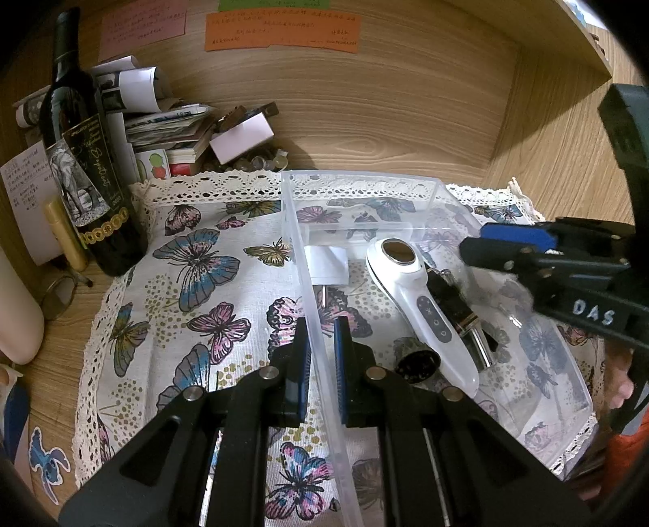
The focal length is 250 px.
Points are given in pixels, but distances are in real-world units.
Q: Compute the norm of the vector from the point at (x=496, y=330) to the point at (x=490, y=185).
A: About 366 millimetres.
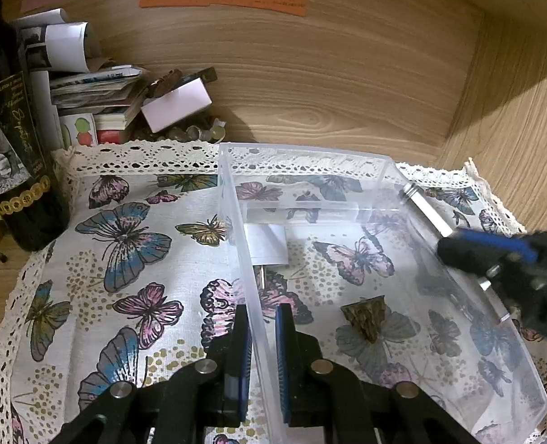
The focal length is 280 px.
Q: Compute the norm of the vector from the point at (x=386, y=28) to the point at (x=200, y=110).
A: About 292 millimetres.
